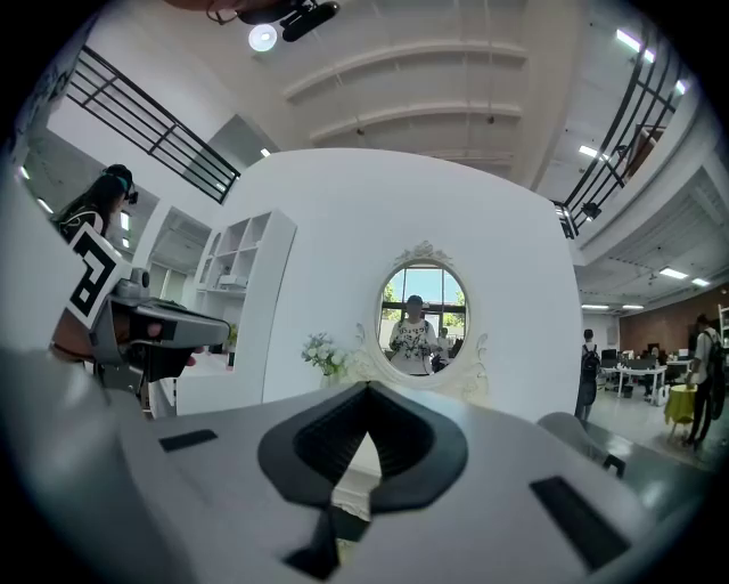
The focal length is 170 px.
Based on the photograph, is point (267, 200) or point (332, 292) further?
point (267, 200)

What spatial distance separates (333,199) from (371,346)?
1.055m

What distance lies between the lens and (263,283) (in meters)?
1.011

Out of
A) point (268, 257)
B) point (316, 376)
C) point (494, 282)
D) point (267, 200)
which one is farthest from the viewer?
point (267, 200)

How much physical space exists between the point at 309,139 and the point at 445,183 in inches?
183.55

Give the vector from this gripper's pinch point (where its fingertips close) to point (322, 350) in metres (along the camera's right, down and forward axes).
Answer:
(-0.192, 0.199, 0.647)

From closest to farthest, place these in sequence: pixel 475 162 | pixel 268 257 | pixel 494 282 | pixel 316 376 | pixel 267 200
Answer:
pixel 494 282 → pixel 316 376 → pixel 268 257 → pixel 267 200 → pixel 475 162

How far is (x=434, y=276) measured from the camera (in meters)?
0.812

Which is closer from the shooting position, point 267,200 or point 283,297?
point 283,297

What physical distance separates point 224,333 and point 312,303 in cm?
84.7

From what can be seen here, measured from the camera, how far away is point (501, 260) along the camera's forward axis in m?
0.709

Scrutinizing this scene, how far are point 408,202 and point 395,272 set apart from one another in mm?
461

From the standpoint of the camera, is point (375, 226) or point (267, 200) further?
point (267, 200)

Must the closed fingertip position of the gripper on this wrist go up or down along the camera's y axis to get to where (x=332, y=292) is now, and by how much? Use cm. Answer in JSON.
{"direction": "up", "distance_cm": 7.0}

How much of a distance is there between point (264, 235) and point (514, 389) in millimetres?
1595

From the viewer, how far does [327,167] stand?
1.323 m

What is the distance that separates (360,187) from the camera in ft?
3.626

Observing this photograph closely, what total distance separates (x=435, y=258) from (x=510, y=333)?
491 mm

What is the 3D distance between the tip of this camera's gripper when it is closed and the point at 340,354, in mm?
705

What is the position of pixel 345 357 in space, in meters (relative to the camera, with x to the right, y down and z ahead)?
(-0.099, 0.295, 0.789)

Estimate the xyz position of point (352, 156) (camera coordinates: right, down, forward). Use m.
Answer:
(-0.121, -1.212, 1.261)

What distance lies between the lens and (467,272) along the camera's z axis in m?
0.744

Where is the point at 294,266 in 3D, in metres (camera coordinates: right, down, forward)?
(-0.490, -0.200, 1.112)

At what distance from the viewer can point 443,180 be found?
92.2 cm

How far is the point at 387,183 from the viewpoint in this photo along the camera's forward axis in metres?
1.043

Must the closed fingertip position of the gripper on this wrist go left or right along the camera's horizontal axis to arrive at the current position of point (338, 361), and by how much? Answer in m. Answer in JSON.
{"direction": "left", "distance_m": 0.118}

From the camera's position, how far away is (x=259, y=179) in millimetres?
1733
